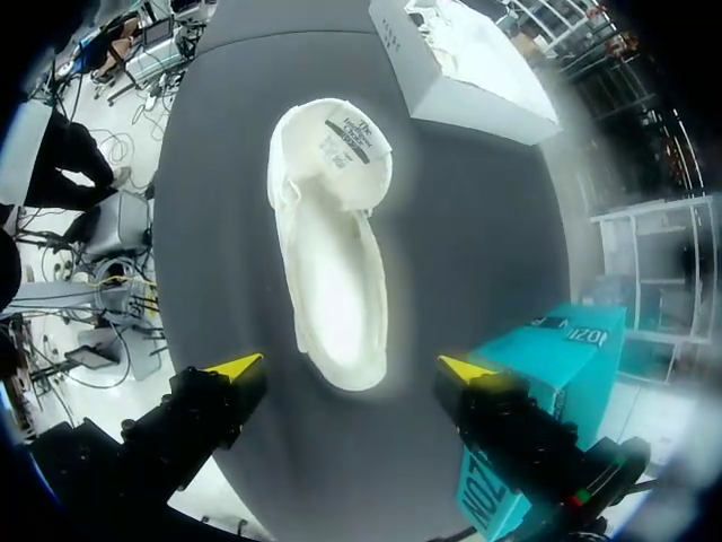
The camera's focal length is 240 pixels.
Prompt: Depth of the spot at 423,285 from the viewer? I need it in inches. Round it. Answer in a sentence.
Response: From the viewpoint of this photo, the spot at 423,285 is 11 in away.

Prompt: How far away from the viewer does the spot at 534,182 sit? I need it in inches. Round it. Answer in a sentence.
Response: In this image, the depth of the spot at 534,182 is roughly 13 in.

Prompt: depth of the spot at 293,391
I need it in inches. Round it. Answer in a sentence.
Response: The depth of the spot at 293,391 is 10 in.

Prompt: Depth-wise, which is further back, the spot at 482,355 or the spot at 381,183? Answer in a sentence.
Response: Given the spot at 482,355 and the spot at 381,183, the farther one from the lens is the spot at 482,355.

